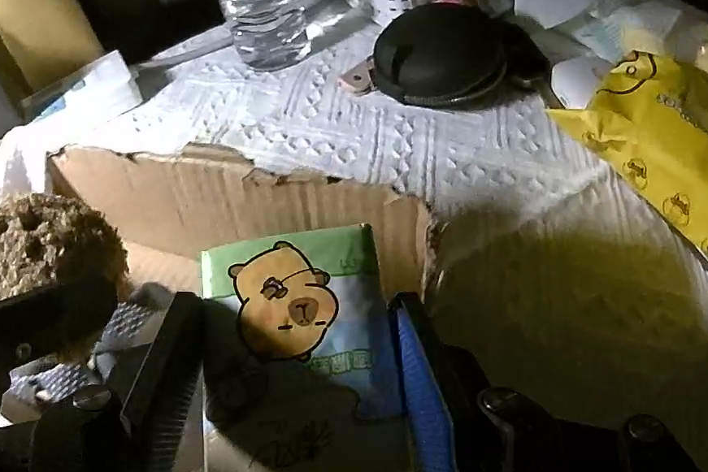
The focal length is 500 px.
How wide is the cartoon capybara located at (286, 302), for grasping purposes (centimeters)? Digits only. 2.2
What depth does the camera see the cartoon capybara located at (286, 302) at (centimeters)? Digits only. 11.4
